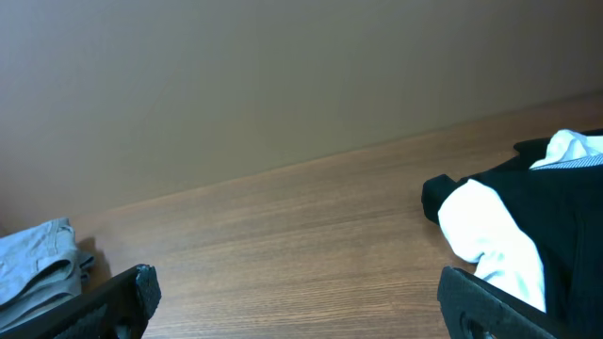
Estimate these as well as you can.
Robot, how far are your fingertips from the white garment at pixel [488, 241]?
A: 11.8 centimeters
B: 25.1 centimeters
B
How far should the hand move laterally to line up with the black garment at pixel [551, 198]?
A: right: 25.8 centimeters
B: left: 25.8 centimeters
A
Tell me how much farther the gripper must advance to line up with the black garment at pixel [551, 198].
A: 13.6 centimeters
B: 29.1 centimeters
C: 19.9 centimeters
C
